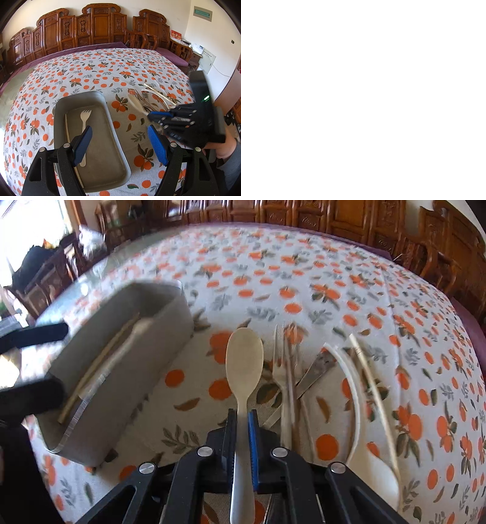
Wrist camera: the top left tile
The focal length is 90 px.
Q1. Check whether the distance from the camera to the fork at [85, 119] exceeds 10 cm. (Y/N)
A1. Y.

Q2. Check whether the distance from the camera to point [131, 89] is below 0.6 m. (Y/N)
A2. Y.

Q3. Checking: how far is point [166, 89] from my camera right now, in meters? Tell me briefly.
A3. The distance between the lens and point [166, 89] is 0.336 m.

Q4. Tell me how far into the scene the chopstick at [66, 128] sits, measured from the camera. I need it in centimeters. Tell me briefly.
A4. The range from the camera to the chopstick at [66, 128] is 19.9 cm.

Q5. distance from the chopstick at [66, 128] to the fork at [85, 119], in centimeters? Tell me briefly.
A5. A string stretched from the chopstick at [66, 128] to the fork at [85, 119] would measure 6.0 cm.

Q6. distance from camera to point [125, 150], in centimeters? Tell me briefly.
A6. From where the picture was taken, point [125, 150] is about 18.7 cm away.

